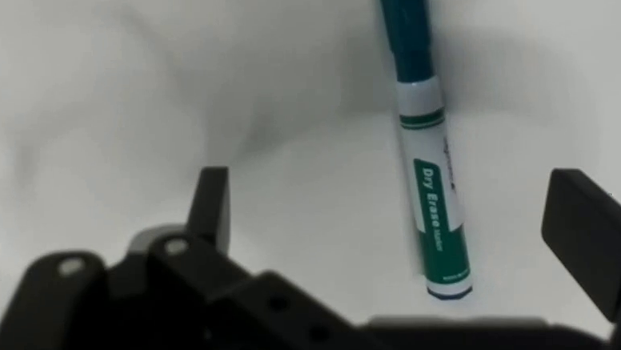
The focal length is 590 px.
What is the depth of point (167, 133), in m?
0.258
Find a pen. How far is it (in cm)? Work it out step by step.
Pixel: (428, 176)
Edges: (399, 145), (447, 138)
Apparent size = √((447 − 399)² + (145 − 138)²) = 49 px
Physical size ≈ 1.9 cm
Distance from the camera = focal length × physical size ÷ apparent size = 590 × 1.9 ÷ 49 = 22.9 cm
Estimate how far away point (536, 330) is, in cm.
9.6
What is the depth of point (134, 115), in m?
0.256
